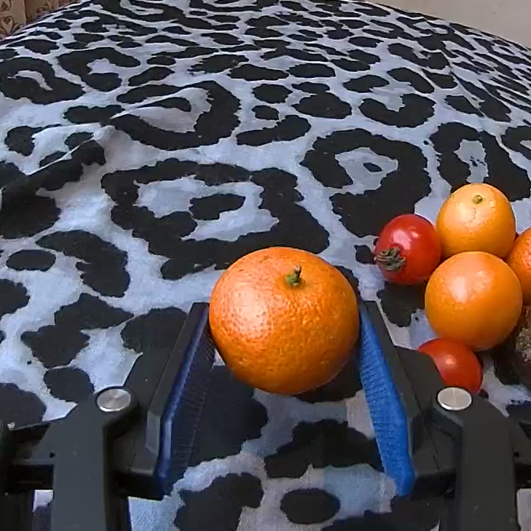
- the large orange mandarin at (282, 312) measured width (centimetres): 3.7
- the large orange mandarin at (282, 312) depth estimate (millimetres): 103
